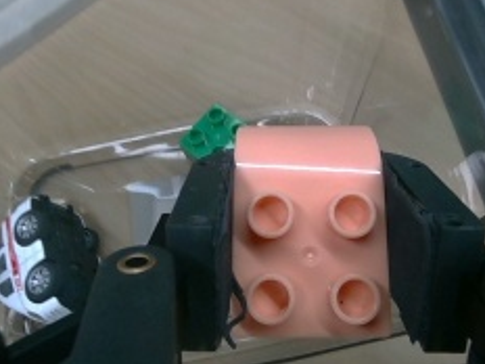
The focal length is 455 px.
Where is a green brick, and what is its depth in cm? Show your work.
Position in the image: (209, 130)
Endpoints: (192, 157), (232, 112)
Size in the image = sqrt((232 - 192)^2 + (157 - 112)^2) = 60 px
Real size: about 3.5 cm
Depth = focal length * real size / size in the image = 455 * 3.5 / 60 = 26.5 cm
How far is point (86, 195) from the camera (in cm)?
25.9
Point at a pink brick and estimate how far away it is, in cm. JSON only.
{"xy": [306, 231], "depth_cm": 9.7}
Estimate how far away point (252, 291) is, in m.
0.095
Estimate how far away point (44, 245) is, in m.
0.203
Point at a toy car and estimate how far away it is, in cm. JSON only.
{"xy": [38, 256], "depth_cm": 19.9}
